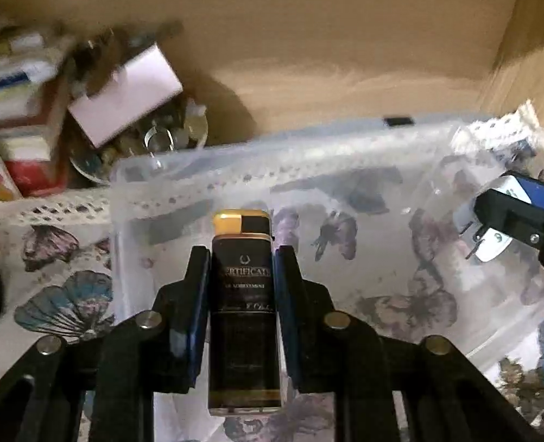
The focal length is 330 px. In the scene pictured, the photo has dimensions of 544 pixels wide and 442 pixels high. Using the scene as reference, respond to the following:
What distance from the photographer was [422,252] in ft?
0.799

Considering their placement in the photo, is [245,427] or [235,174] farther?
[235,174]

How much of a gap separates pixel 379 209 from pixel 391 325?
10.0cm

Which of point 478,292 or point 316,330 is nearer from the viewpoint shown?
point 316,330

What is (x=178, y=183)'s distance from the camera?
21.6 cm

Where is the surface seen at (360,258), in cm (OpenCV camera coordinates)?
(6.4, 2.8, 23.6)

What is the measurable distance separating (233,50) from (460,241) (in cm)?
25.7

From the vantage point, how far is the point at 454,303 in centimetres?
21.9

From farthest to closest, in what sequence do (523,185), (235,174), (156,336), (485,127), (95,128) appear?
(485,127) → (235,174) → (95,128) → (523,185) → (156,336)

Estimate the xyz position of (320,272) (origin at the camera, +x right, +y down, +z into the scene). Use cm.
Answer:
(3.3, 3.6, 22.5)

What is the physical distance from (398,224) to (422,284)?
0.181 feet

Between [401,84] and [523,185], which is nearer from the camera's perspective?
[523,185]

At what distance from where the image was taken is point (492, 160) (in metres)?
0.328

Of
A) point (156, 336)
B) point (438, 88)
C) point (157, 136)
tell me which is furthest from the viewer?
point (438, 88)

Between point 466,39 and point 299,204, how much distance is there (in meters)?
0.311

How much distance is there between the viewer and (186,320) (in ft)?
0.263

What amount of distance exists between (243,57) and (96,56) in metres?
0.132

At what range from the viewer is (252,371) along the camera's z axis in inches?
3.74

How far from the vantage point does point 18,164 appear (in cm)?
15.7

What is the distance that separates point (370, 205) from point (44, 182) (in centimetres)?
24.2

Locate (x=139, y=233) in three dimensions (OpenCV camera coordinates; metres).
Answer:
(-0.090, 0.011, 0.218)

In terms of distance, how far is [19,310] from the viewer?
0.534ft

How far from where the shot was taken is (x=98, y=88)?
164 mm
